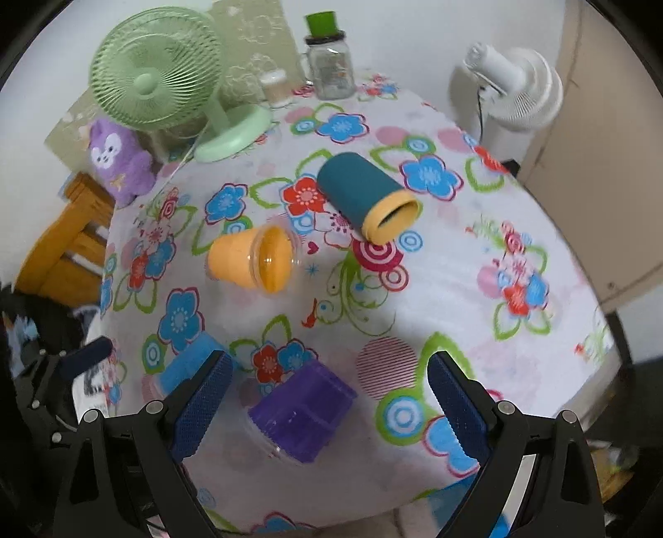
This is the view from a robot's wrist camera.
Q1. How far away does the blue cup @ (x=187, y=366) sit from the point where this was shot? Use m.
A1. Around 0.199 m.

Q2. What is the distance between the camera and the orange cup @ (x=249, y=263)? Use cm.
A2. Around 21.4 cm.

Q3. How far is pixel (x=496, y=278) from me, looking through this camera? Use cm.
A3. Around 23.0 cm.

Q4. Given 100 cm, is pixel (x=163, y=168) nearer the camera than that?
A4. Yes.

